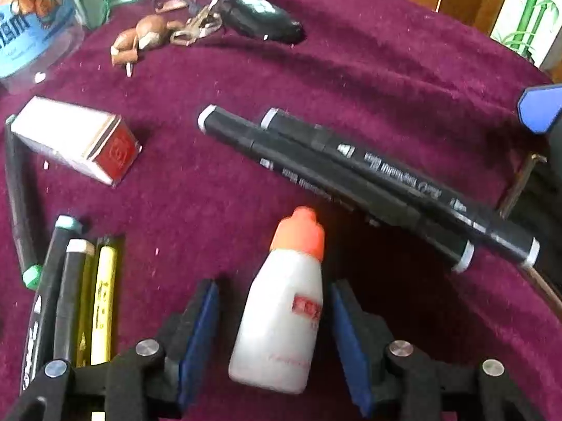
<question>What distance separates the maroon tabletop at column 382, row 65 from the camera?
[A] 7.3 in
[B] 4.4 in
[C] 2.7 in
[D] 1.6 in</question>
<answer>[A]</answer>
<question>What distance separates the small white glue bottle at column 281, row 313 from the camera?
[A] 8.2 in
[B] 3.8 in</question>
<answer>[B]</answer>
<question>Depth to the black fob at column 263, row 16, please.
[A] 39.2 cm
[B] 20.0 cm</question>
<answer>[B]</answer>
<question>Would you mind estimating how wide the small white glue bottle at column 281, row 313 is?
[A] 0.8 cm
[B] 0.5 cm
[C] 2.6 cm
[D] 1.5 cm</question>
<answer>[C]</answer>
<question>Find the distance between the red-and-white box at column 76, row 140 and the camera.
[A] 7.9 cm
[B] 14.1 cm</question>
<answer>[B]</answer>
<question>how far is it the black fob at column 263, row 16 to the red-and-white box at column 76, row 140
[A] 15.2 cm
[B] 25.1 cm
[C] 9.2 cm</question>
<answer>[A]</answer>
